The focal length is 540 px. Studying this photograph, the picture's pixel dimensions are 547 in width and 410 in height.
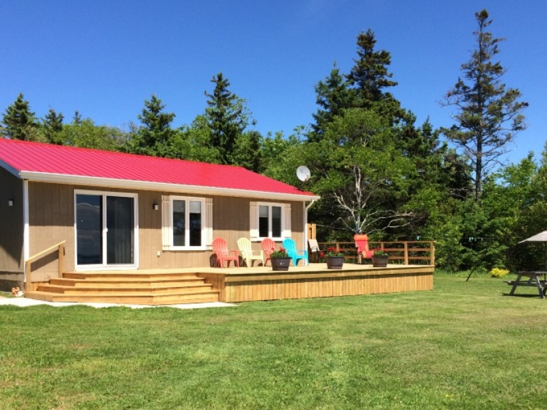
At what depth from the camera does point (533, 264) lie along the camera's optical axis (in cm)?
2391

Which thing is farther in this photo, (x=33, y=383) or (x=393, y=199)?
(x=393, y=199)

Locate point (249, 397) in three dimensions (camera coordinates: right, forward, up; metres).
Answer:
(-0.19, 4.15, -1.47)

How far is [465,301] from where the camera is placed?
11.3 m

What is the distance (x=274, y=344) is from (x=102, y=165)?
8.17 metres

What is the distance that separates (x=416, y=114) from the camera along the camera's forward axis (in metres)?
29.8

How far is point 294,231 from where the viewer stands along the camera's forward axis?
1527 centimetres

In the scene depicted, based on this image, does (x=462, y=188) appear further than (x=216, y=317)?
Yes

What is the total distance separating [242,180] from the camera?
613 inches

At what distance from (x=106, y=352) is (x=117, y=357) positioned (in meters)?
0.24

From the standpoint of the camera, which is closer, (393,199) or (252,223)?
(252,223)

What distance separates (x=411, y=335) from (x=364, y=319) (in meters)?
1.44

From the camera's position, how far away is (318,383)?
454 cm

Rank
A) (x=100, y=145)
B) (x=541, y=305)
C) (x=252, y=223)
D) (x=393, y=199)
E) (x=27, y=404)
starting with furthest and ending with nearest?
1. (x=100, y=145)
2. (x=393, y=199)
3. (x=252, y=223)
4. (x=541, y=305)
5. (x=27, y=404)

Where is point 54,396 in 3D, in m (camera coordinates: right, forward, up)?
(-1.65, 4.10, -1.45)

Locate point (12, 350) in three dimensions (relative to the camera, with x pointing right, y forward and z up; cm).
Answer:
(-264, 551, -147)

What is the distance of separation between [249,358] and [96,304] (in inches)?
190

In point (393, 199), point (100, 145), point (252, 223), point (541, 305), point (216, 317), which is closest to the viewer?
point (216, 317)

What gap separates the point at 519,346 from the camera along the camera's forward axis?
6180mm

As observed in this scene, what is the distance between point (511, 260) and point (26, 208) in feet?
67.6

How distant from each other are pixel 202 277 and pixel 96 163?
4130 mm

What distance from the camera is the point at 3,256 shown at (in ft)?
35.9

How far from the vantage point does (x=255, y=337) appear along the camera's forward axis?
648 centimetres
